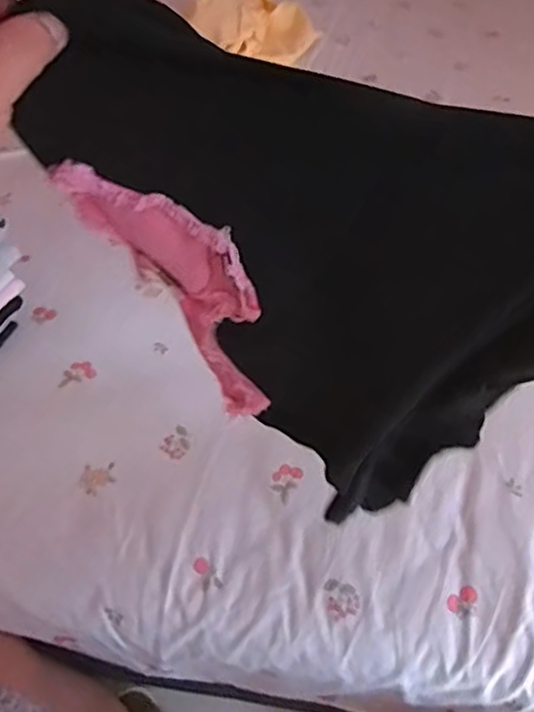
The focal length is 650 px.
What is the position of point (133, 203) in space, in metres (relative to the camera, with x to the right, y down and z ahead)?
(-0.064, -0.075, 0.316)

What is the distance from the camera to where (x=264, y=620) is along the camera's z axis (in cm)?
58.7

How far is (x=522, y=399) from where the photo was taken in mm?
673

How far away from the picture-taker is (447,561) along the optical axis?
1.942 ft

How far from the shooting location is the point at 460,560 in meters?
0.592

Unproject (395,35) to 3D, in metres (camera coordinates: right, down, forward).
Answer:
(0.245, -0.611, 1.175)

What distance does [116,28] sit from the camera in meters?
0.342

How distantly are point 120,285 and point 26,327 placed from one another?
0.384ft

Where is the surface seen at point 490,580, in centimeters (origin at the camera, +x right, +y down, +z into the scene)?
(20.0, 19.8, 57.9)

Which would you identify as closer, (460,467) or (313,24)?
(460,467)

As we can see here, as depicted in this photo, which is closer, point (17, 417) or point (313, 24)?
point (17, 417)

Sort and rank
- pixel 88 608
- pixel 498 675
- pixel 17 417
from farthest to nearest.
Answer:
pixel 17 417 > pixel 88 608 > pixel 498 675

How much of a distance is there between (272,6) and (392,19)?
24.8cm

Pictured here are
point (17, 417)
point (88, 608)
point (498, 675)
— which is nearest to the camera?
point (498, 675)

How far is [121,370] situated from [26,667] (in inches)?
12.74

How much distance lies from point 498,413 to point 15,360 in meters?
0.518

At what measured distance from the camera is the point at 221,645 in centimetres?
59.5

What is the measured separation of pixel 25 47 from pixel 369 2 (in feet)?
3.842

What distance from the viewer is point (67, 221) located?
914mm

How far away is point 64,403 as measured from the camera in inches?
27.67

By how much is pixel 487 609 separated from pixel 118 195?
0.471 m

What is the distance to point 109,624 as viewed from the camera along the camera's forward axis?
60.8cm

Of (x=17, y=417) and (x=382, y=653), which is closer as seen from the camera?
(x=382, y=653)
